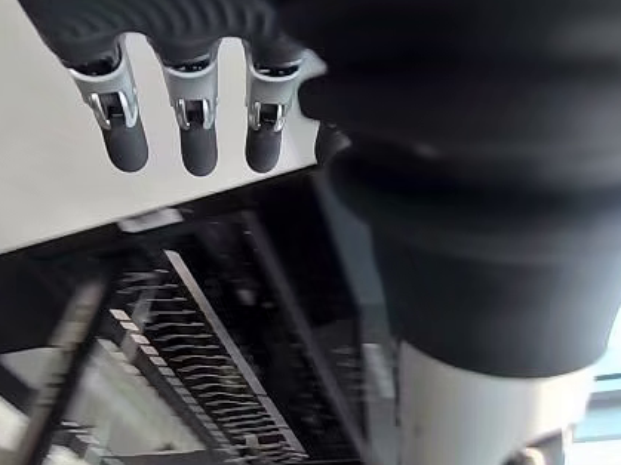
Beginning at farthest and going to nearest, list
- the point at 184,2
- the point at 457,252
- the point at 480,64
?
the point at 184,2
the point at 457,252
the point at 480,64

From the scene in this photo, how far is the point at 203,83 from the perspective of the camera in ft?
0.517

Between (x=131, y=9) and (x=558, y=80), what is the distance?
85mm

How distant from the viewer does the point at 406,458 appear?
0.352 feet

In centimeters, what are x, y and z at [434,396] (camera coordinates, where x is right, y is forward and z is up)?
(2.4, 9.2, -3.2)

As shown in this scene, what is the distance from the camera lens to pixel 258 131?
8.25 inches

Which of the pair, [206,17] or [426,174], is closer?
[426,174]

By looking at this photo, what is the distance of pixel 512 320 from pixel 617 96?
0.042 m

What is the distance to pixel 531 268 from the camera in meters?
0.063

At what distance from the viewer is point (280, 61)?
15.4 centimetres

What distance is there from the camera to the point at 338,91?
0.200 feet

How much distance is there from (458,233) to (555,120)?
1.9 cm

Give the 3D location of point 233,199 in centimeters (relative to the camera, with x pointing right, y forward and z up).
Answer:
(-7.6, 43.4, 3.4)

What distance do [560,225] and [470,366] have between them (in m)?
0.038

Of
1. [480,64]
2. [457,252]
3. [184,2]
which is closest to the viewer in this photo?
[480,64]

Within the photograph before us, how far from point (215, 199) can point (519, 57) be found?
1.329 ft

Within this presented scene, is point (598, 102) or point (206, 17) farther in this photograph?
point (206, 17)

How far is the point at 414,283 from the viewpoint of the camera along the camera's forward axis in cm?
8.1

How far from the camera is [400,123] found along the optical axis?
0.185 feet

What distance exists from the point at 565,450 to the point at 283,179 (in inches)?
13.71

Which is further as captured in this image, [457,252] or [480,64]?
[457,252]

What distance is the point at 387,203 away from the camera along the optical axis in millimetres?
68

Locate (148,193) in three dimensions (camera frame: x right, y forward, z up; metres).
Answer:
(-0.154, 0.416, 0.039)
